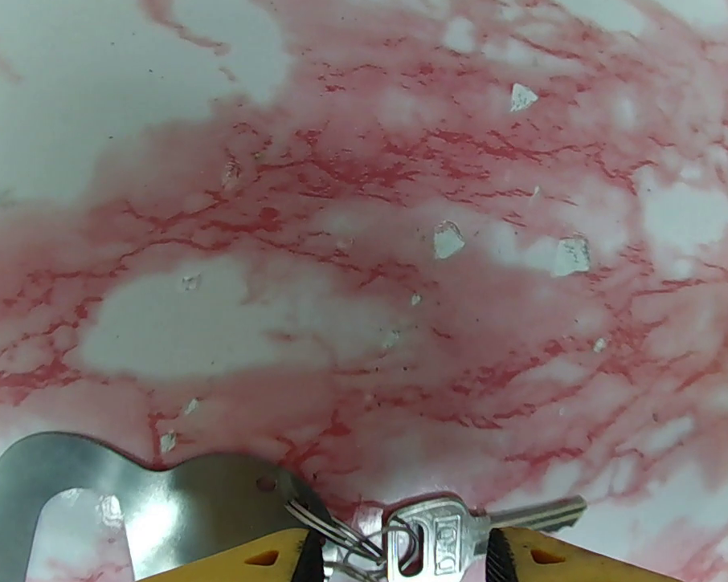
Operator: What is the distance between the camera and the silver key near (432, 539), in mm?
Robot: Approximately 115 mm.
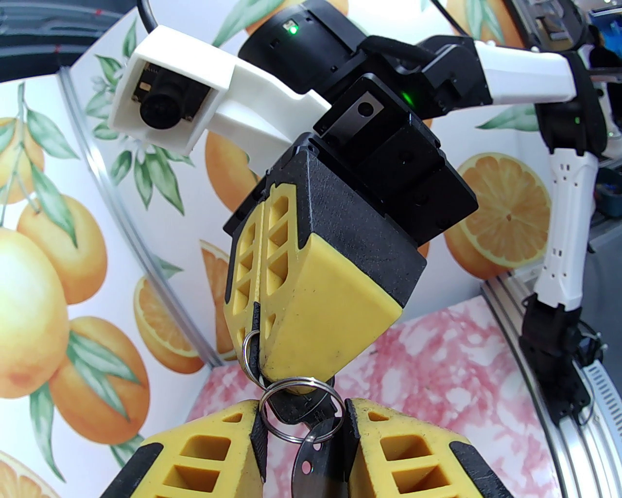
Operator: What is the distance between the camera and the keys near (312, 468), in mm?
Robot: Approximately 75 mm.
